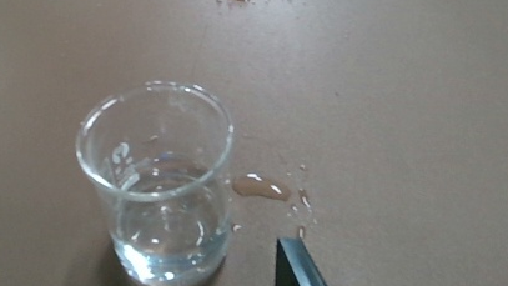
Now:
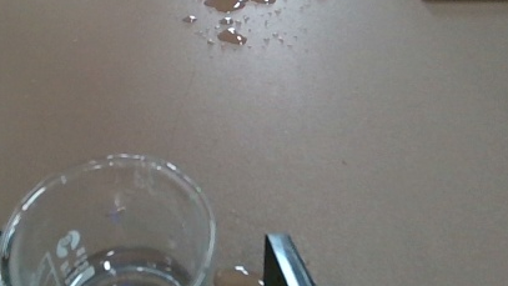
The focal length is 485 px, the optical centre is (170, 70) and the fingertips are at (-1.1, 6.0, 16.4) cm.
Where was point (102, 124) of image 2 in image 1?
[130, 73]
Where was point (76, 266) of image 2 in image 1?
[126, 172]
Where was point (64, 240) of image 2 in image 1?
[117, 149]
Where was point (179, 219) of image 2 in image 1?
[205, 128]
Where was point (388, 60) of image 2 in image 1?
[377, 8]
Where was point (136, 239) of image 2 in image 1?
[170, 150]
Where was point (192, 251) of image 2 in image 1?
[216, 151]
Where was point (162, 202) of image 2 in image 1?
[191, 117]
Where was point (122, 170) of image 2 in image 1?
[159, 94]
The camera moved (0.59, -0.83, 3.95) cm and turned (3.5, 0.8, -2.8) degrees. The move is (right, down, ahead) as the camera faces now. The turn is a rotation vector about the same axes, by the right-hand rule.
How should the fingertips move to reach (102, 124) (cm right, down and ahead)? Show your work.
In image 1: (130, 73)
Lens distortion: small
Corrected for the turn = (130, 73) rotated by (-3.5, -0.8, 2.8) degrees = (122, 101)
Disparity in y = 101 - 124 = -23 px
Pixels from centre = 101 - 70 = 31 px
Depth = (focal length * move down - pixels from centre * move ahead) / disparity = (485 * (-0.83) - 31 * 3.95) / (-23) = (-402.55 - 122.45) / (-23) = -525 / (-23) = 22.8 cm
Right of the camera = (x - centre x) * depth / focal length = (102 - 170) * 22.8 / 485 = -3.2 cm
Down from the camera = (y - centre y) * depth / focal length = (124 - 70) * 22.8 / 485 = 2.5 cm
From the fingertips = (right, down, depth) - fingertips = (-3.2, 2.5, 22.8) - (-1.1, 6.0, 16.4) = (-2.1, -3.5, 6.4) cm
If I closed now, would that point be between the fingertips? no
